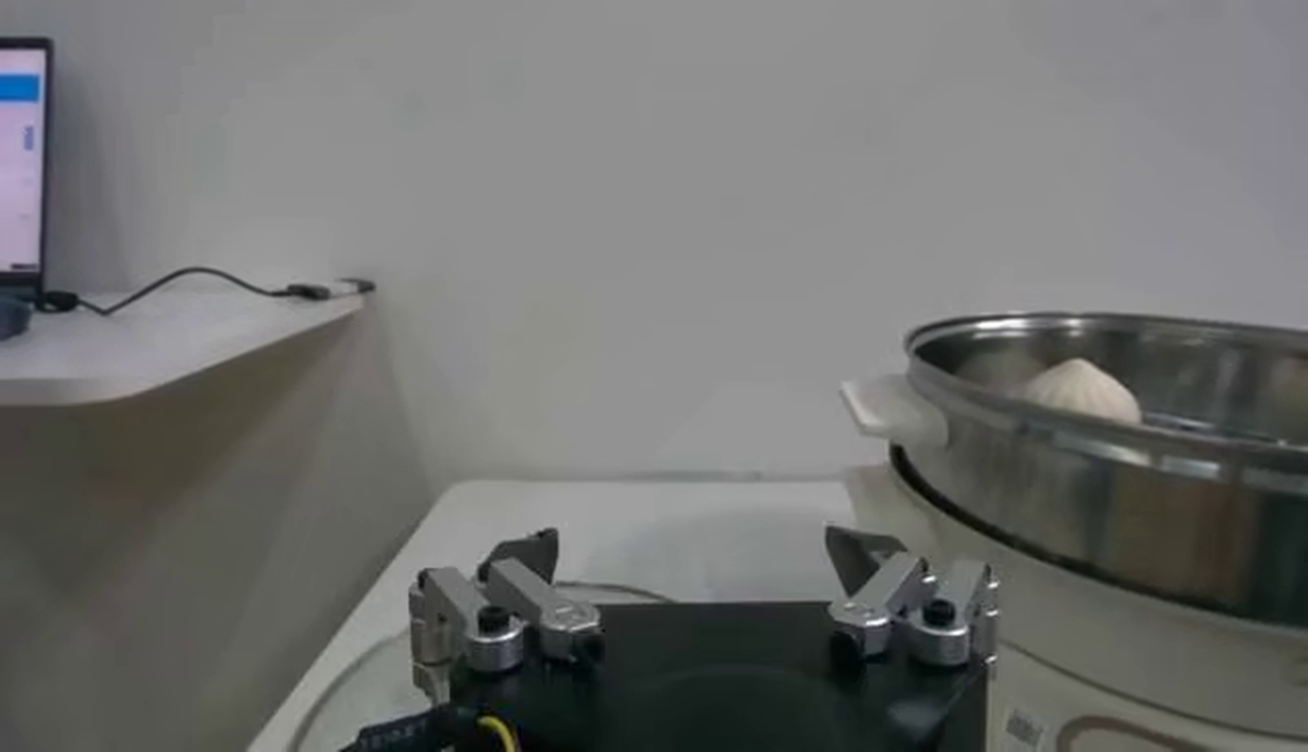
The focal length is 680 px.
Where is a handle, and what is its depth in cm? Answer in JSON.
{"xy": [892, 413], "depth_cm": 37.4}
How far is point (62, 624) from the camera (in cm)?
90.2
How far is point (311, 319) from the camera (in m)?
0.62
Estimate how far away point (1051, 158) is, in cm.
66.1
